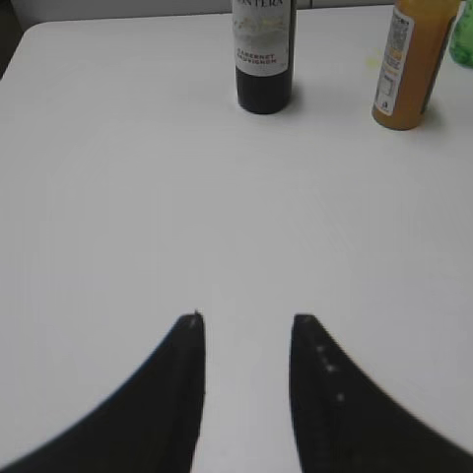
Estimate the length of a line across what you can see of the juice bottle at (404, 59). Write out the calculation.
Actual size ~ 4.9 cm
Endpoints: (384, 55), (438, 67)
Size in the image = sqrt((438 - 384)**2 + (67 - 55)**2) = 55 px
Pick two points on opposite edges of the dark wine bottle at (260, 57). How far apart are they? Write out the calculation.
Actual size ~ 5.6 cm
Endpoints: (236, 57), (293, 57)
Size in the image = 293 - 236 = 57 px
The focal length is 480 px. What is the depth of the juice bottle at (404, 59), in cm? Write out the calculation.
Distance from the camera = focal length * actual size / size in the image = 480 * 4.9 / 55 = 42.8 cm
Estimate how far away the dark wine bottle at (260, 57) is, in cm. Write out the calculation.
Distance from the camera = focal length * actual size / size in the image = 480 * 5.6 / 57 = 47.2 cm
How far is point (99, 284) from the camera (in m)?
0.40
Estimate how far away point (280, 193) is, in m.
0.45
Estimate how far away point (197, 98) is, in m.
0.56
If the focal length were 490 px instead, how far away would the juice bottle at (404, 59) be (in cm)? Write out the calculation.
Distance from the camera = focal length * actual size / size in the image = 490 * 4.9 / 55 = 43.7 cm
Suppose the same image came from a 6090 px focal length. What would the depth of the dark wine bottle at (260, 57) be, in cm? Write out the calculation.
Distance from the camera = focal length * actual size / size in the image = 6090 * 5.6 / 57 = 598.3 cm
